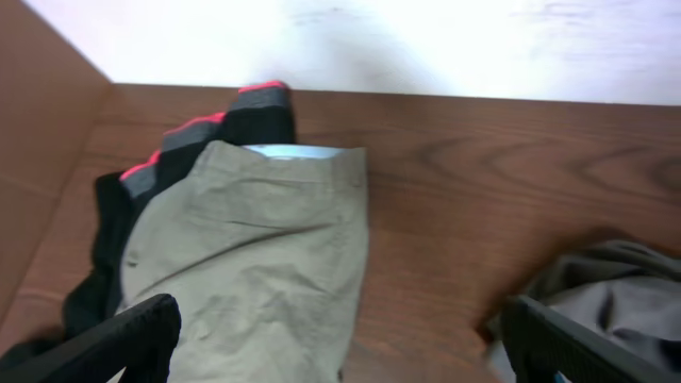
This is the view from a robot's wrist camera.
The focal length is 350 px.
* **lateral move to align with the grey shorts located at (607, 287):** Right: 28 cm.
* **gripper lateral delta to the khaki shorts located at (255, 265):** Left: 10 cm.
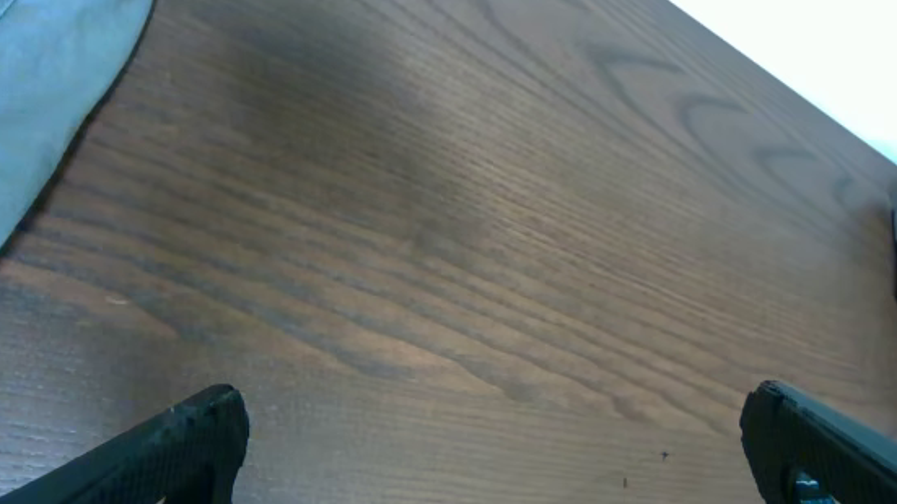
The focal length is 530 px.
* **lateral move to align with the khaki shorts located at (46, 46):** Left: 17 cm.
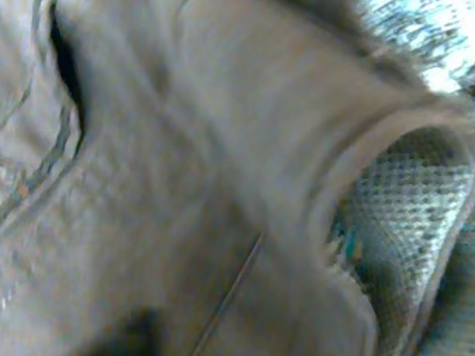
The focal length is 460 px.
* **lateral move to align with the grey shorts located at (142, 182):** Left: 4 cm.
